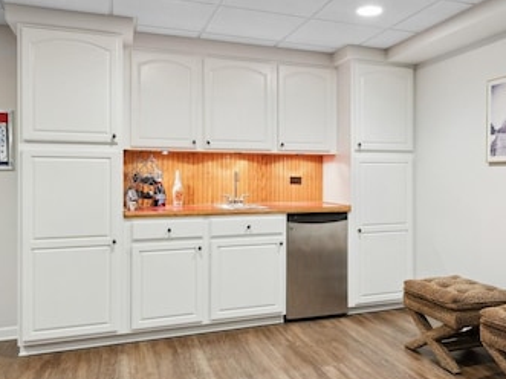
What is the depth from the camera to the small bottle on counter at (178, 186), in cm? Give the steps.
Opposite edges: (176, 170), (178, 208)
True span across the line of sight ≈ 33.8 cm
Apparent span = √((178 − 176)² + (208 − 170)²) = 38 px
Focal length ≈ 490 px
Distance from the camera = focal length × true span ÷ apparent span = 490 × 33.8 ÷ 38 = 435.8 cm
